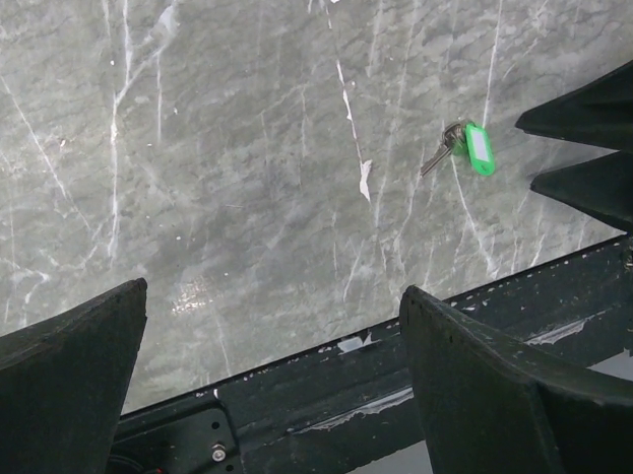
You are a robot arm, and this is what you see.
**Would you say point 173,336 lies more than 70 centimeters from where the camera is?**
No

